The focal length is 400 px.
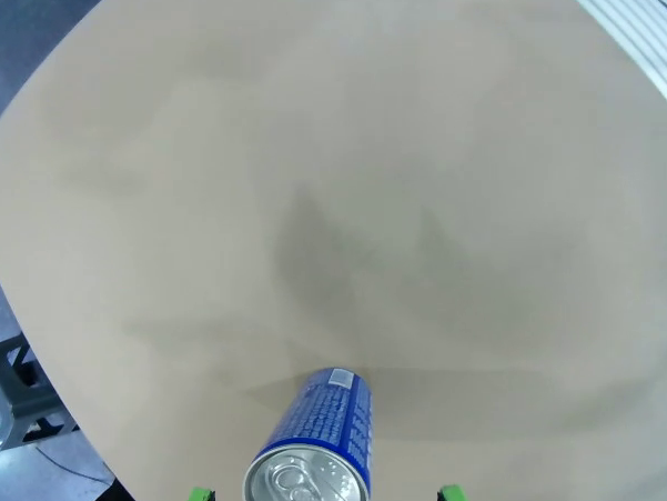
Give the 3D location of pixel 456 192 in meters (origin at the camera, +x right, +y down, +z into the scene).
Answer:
(0.081, -0.038, 0.254)

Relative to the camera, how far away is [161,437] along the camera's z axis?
0.333m

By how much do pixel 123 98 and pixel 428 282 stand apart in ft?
0.861

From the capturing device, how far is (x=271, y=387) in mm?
304

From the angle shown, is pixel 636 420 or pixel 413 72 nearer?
pixel 413 72

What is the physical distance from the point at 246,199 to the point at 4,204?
0.259 meters

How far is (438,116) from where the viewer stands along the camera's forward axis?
24.3cm

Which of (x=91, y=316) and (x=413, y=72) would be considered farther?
(x=91, y=316)

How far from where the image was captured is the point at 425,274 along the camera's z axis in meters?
0.269

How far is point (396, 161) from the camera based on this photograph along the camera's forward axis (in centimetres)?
25.3

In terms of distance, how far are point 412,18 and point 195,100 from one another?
6.16 inches

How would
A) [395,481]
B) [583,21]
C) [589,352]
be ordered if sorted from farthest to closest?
[395,481], [589,352], [583,21]

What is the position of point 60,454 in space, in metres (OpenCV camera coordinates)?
(-1.257, 0.935, 1.372)

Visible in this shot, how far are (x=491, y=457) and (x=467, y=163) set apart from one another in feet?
0.820

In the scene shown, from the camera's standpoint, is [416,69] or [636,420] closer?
[416,69]

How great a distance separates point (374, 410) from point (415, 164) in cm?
18.8

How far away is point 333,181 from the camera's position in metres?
0.260

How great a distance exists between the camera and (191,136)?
262 millimetres

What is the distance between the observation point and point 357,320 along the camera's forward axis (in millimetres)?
282

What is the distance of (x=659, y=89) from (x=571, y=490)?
38.2cm

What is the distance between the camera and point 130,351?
312 millimetres

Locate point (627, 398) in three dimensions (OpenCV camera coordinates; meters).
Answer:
(0.268, 0.133, 0.278)

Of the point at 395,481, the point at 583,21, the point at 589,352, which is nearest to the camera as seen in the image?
the point at 583,21
